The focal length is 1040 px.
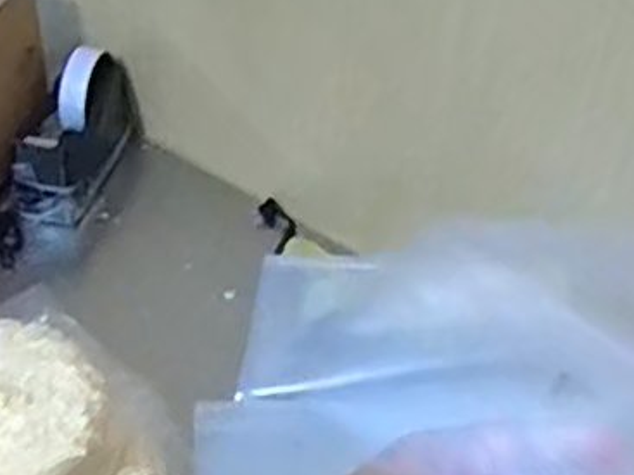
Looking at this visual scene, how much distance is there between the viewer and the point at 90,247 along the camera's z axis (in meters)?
0.94

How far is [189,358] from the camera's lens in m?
0.81

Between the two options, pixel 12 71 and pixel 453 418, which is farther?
pixel 12 71

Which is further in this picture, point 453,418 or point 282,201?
point 282,201

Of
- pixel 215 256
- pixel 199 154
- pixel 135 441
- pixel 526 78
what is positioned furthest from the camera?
pixel 199 154

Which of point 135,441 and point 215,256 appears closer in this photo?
point 135,441

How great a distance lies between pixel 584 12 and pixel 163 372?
1.281ft

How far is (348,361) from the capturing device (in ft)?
2.61

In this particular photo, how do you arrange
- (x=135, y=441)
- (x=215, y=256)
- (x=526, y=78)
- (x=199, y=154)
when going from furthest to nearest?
(x=199, y=154), (x=215, y=256), (x=526, y=78), (x=135, y=441)

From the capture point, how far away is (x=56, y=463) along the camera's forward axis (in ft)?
1.98

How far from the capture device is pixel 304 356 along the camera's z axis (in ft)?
2.62

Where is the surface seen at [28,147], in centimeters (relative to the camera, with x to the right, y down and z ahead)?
(-24.6, -7.7, 87.2)

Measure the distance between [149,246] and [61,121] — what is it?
0.13m

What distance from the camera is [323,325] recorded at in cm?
80.8

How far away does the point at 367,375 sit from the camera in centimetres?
78.9

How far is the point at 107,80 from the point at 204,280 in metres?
0.22

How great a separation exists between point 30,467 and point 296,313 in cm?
27.3

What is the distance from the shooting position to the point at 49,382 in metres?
0.65

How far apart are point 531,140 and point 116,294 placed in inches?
14.00

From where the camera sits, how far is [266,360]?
2.622 ft

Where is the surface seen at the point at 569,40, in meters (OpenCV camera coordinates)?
(0.161, -0.127, 0.711)

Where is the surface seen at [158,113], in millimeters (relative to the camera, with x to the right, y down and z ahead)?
(-155, -121, 1009)

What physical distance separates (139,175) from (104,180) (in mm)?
40
